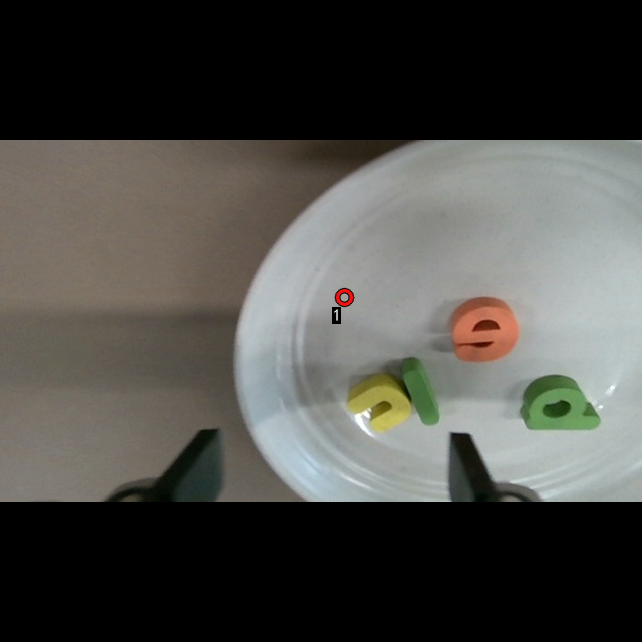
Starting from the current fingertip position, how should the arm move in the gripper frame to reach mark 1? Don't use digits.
Zero centimetres to the right, five centimetres up, one centimetre forward

